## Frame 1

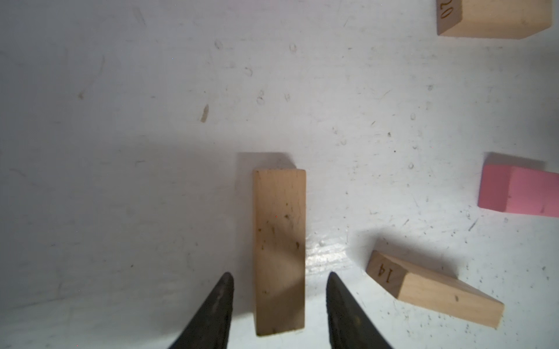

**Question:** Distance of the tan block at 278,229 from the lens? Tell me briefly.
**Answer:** Looks like 3.7 inches.

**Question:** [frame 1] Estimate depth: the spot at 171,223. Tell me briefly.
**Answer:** About 3.8 inches from the camera.

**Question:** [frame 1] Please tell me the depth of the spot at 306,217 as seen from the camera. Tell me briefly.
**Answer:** I'd estimate 4.4 inches.

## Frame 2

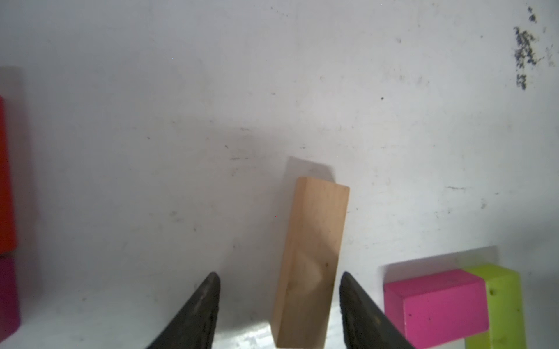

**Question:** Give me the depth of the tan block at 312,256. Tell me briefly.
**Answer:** About 3.5 inches from the camera.

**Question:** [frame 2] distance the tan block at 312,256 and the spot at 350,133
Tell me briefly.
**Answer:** 2.7 inches

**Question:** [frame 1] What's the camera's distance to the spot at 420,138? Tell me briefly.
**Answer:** I'd estimate 4.8 inches.

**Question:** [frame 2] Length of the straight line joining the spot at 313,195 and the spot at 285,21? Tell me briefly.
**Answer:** Looks like 3.6 inches.

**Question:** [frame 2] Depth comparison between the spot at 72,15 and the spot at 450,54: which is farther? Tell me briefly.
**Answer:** The spot at 450,54, I'd say.

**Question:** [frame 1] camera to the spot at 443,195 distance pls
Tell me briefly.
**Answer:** I'd estimate 5.1 inches.

